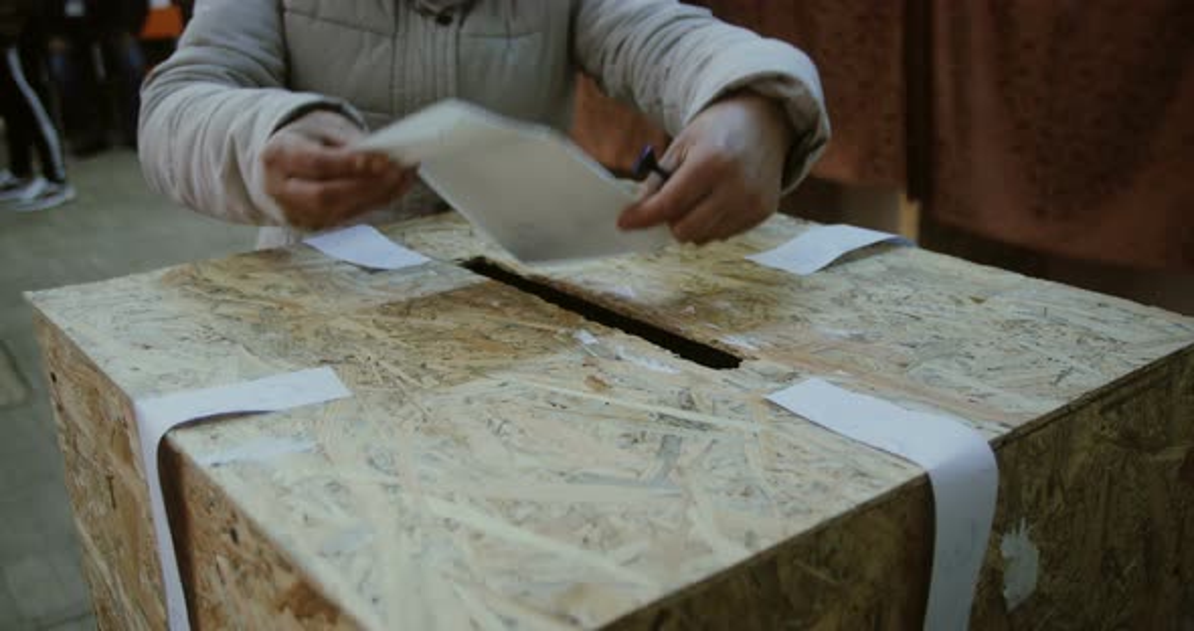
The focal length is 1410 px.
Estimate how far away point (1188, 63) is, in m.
1.33
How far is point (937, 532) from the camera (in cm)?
73.8
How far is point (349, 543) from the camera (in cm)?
67.3
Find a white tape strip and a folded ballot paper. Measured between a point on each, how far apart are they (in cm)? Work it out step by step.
White tape strip: pixel (822, 247), depth ≈ 107.0 cm
Folded ballot paper: pixel (519, 183), depth ≈ 90.5 cm
Gap across the image ≈ 22.3 cm
Depth gap = 107.0 - 90.5 = 16.5 cm
Total distance = √(gap across the image² + depth gap²) = √(22.3² + 16.5²) = 27.7 cm
